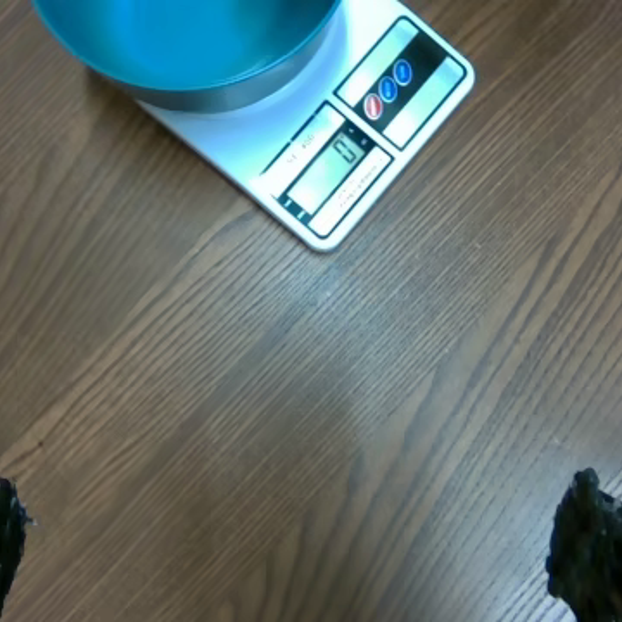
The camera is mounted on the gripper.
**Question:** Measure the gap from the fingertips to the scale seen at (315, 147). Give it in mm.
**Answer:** That's about 280 millimetres.

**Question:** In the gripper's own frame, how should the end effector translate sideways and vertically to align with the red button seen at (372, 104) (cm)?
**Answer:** It's 4.6 centimetres to the right and 3.5 centimetres up.

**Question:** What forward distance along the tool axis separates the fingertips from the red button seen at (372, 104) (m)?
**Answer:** Close to 0.294 metres.

